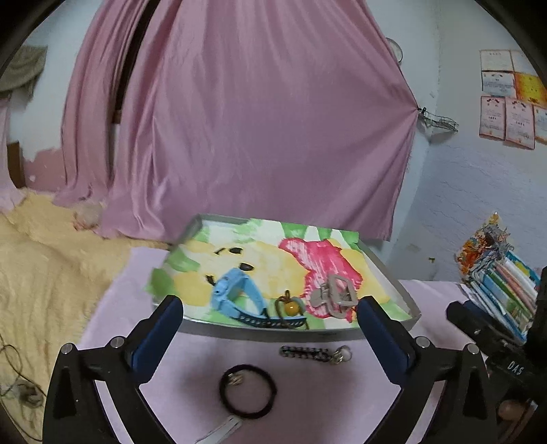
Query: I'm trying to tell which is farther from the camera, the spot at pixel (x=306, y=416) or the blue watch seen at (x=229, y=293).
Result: the blue watch seen at (x=229, y=293)
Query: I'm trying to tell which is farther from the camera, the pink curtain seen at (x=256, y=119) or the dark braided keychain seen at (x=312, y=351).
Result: the pink curtain
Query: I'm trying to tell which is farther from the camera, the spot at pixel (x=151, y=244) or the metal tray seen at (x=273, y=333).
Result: the spot at pixel (x=151, y=244)
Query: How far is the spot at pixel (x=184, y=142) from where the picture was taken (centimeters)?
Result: 80.9 centimeters
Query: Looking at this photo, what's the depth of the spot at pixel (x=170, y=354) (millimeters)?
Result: 166 millimeters
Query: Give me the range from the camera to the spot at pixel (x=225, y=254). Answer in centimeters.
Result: 33.7 centimeters
